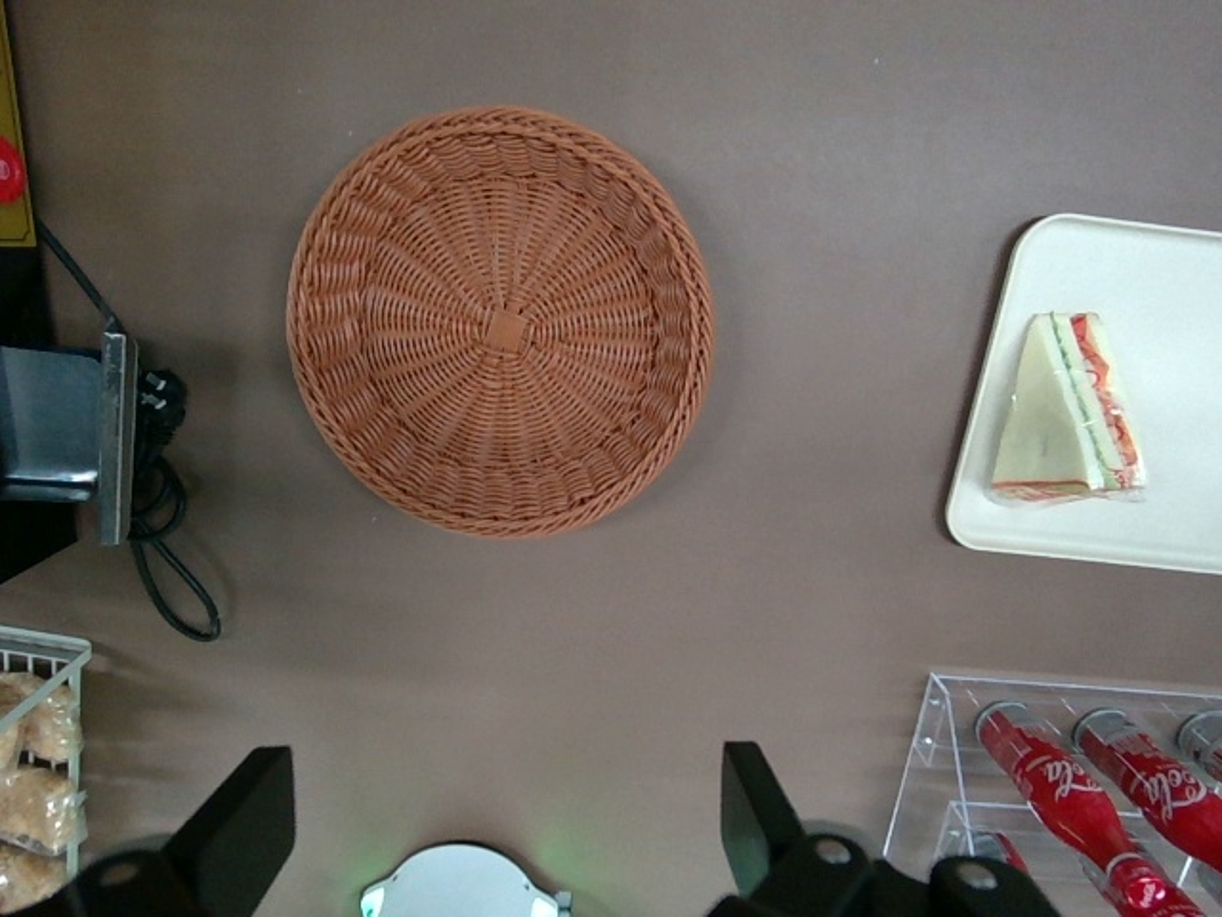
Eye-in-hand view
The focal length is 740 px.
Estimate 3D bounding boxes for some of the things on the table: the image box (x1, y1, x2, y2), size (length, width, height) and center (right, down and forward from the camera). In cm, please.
- round brown wicker basket: [288, 109, 714, 537]; [28.1, 28.0, 6.1]; [-7.6, -8.9, 53.4] cm

